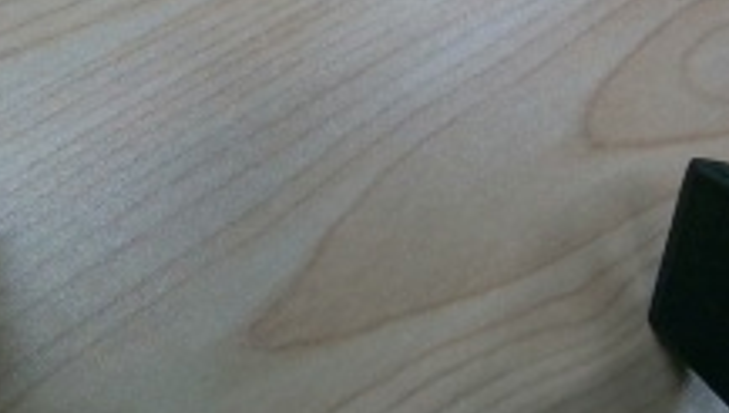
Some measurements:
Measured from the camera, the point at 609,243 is 11.0cm away.
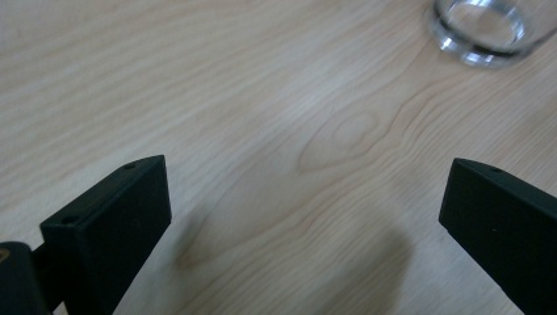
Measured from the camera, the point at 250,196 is 11.3cm away.
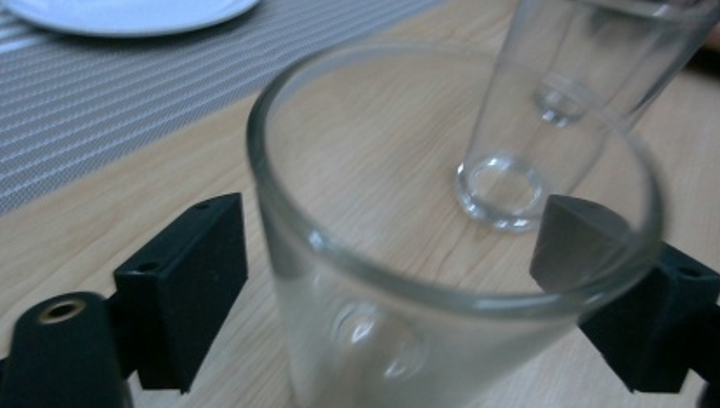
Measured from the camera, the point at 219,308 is 8.4cm away.
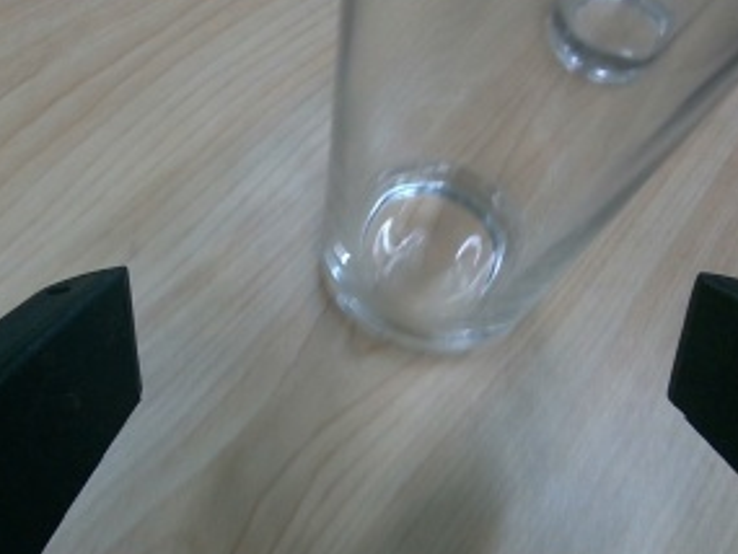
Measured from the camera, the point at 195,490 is 11.9cm away.
